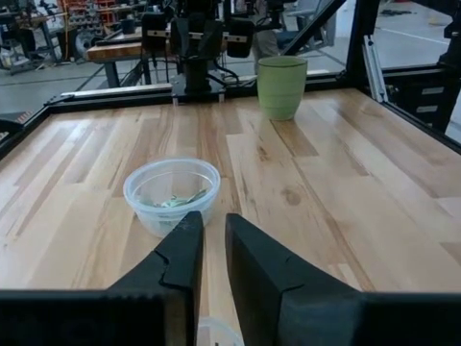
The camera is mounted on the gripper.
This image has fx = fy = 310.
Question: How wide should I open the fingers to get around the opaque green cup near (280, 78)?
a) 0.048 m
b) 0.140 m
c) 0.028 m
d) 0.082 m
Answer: d

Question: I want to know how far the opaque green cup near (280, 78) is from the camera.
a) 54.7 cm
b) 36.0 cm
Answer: a

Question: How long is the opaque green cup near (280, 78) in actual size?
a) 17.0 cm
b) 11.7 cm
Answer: b

